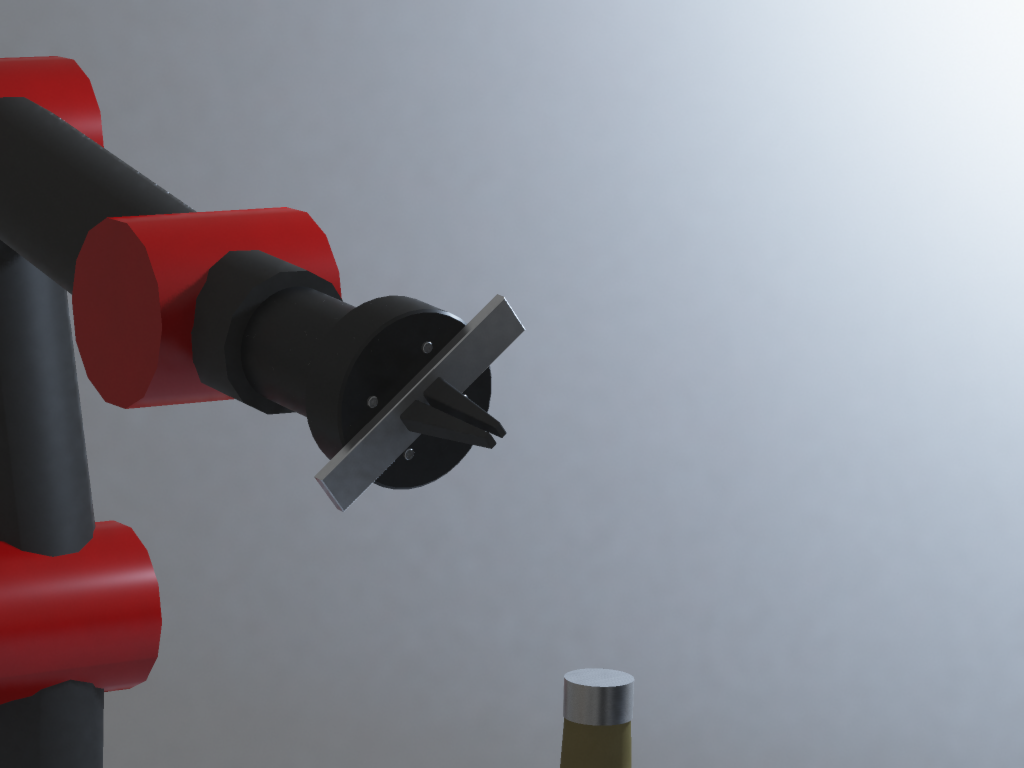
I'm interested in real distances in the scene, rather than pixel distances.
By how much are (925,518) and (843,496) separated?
0.166ft

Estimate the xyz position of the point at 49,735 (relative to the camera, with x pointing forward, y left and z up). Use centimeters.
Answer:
(196.6, 23.4, -17.8)

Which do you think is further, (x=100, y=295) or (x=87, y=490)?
(x=87, y=490)

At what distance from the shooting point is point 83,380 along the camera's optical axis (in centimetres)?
244.1

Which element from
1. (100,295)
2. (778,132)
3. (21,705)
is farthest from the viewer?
(778,132)

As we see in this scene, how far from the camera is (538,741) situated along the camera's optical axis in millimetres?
2328

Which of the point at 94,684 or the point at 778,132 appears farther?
the point at 778,132

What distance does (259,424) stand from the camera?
7.825 ft

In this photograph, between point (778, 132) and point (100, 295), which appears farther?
point (778, 132)

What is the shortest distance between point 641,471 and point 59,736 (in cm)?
44.6

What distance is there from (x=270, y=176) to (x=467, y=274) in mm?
144

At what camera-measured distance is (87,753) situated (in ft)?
6.50

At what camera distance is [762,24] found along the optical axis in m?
2.19

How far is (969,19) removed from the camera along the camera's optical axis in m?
2.13

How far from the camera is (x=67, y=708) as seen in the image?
1.97 m

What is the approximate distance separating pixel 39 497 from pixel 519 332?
378 mm

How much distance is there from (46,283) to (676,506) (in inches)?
17.91

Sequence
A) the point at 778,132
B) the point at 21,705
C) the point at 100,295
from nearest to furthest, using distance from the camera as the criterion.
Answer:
1. the point at 100,295
2. the point at 21,705
3. the point at 778,132

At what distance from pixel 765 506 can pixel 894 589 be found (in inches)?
3.54

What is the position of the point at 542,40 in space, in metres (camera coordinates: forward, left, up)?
(2.256, -0.018, 0.199)

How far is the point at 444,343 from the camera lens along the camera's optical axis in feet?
5.46

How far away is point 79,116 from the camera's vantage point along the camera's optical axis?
1.98m

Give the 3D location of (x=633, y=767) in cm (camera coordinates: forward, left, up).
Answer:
(230.1, -7.2, -22.7)
